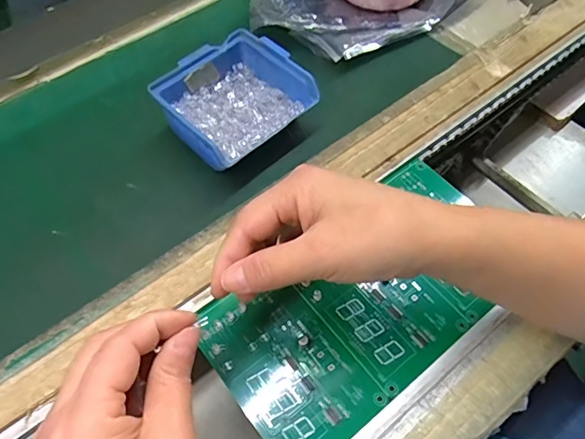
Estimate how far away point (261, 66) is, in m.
0.36
